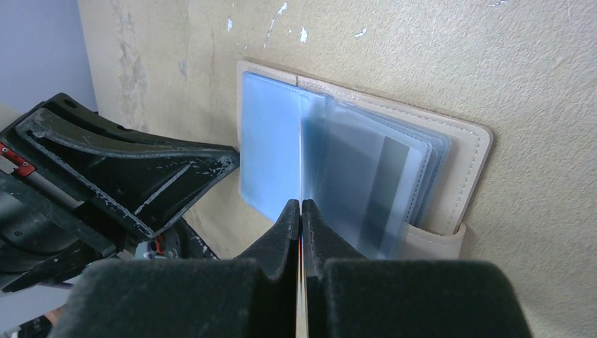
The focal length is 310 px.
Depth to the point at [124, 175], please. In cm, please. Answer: 19.6cm
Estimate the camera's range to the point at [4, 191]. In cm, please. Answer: 17.0cm
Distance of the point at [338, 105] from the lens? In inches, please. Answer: 5.9in
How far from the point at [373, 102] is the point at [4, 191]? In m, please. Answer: 0.207m
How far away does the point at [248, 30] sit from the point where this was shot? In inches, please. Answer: 7.5in
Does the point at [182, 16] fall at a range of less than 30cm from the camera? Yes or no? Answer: yes
